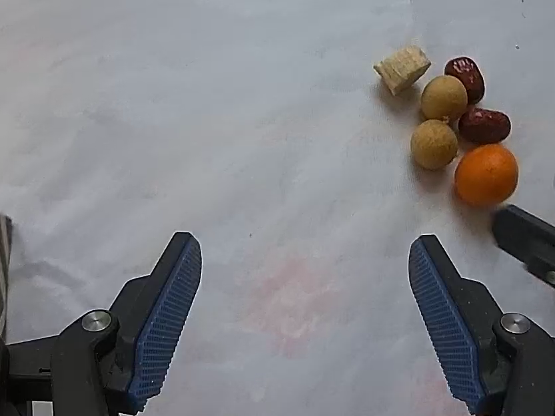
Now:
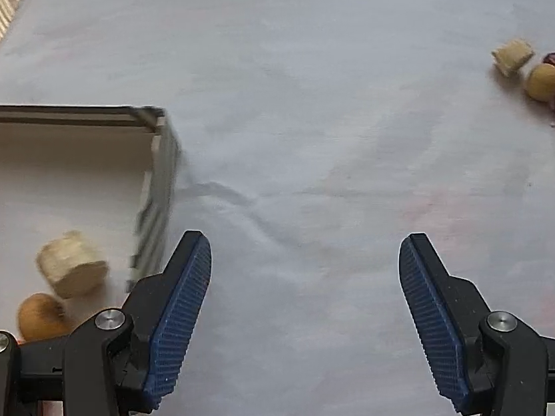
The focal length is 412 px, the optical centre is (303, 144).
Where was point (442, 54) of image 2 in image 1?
[312, 72]
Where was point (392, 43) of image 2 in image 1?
[249, 65]
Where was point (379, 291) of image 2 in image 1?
[226, 382]
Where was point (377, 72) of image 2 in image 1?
[226, 107]
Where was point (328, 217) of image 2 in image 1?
hidden
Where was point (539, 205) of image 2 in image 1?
hidden
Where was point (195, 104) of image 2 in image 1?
[27, 166]
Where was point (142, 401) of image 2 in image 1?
on the gripper
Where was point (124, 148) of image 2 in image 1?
out of view
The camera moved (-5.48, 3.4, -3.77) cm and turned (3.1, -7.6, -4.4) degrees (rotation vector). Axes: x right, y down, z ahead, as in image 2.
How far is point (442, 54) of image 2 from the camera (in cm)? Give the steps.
Match in image 1: (312, 72)
Lens distortion: too large to triangulate
Depth: about 25.4 cm
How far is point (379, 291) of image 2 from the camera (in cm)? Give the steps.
Match in image 1: (226, 382)
Lens distortion: too large to triangulate
Depth: about 18.0 cm
